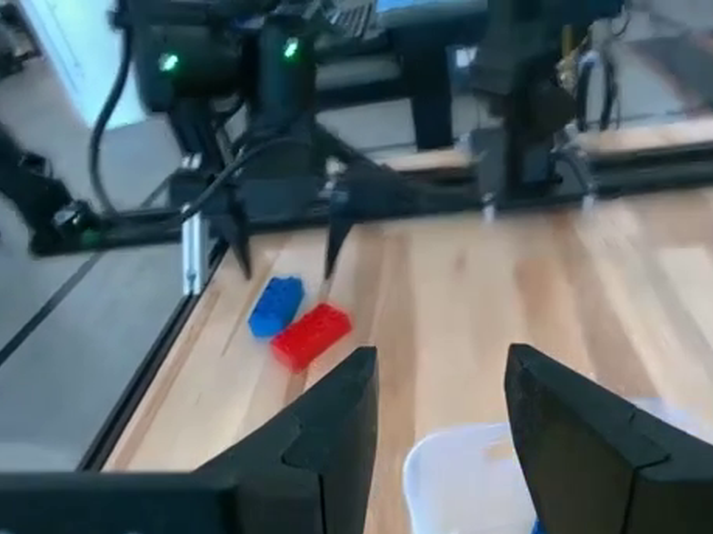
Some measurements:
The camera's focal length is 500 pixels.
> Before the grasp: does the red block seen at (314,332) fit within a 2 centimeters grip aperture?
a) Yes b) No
b)
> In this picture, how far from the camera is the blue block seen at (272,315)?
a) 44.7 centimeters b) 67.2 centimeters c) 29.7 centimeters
a)
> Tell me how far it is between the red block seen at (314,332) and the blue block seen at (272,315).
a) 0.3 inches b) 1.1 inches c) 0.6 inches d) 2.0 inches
d)
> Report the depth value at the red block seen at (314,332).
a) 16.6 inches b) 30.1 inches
a)
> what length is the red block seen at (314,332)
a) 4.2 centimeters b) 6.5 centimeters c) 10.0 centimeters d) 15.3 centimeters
b)
